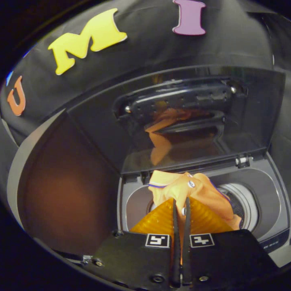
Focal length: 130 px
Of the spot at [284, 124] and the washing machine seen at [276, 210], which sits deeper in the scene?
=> The spot at [284, 124].
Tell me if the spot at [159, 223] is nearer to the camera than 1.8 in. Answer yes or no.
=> No.
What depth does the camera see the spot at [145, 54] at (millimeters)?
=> 407 mm.
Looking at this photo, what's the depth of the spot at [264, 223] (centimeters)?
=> 11.8 cm.
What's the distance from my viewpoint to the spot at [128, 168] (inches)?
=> 12.6 in.
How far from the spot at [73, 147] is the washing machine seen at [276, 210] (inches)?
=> 18.0 in.
